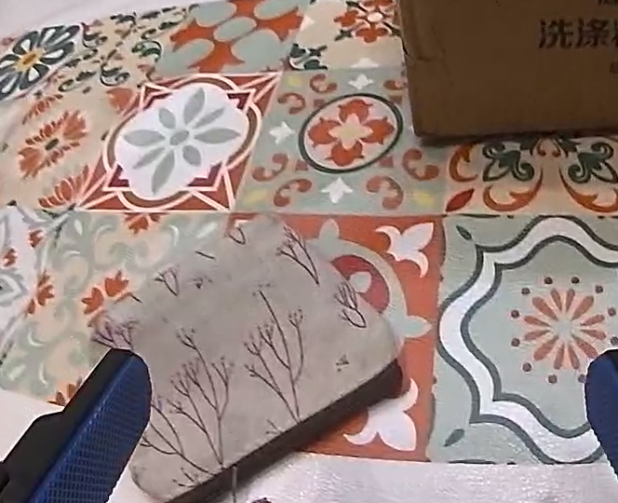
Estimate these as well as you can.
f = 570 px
Input: Let me know the depth of pixel column 128, row 440.
Options: 10.6 centimetres | 5.6 centimetres | 20.2 centimetres
Output: 10.6 centimetres
Input: Is pixel column 230, row 436 farther from the camera than pixel column 459, row 119?
Options: Yes | No
Output: No
Input: depth from camera for pixel column 459, row 133
Options: 16.5 centimetres | 23.8 centimetres
Output: 23.8 centimetres
